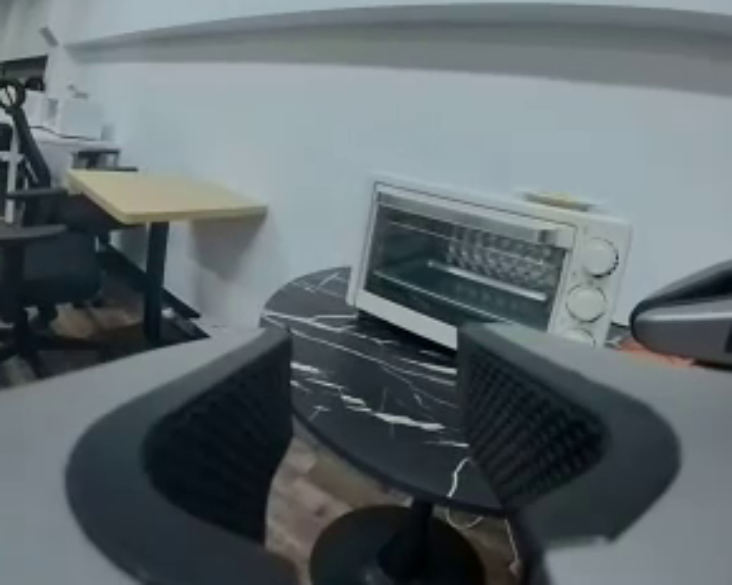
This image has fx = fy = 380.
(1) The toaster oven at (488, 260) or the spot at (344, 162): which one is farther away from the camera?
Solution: spot at (344, 162)
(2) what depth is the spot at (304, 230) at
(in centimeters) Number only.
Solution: 144.3
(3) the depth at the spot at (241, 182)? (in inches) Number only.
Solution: 62.4
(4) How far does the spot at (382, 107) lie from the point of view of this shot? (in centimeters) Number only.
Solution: 116.8
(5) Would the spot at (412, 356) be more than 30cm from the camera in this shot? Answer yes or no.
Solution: Yes
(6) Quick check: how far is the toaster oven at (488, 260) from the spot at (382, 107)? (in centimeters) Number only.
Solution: 83.3
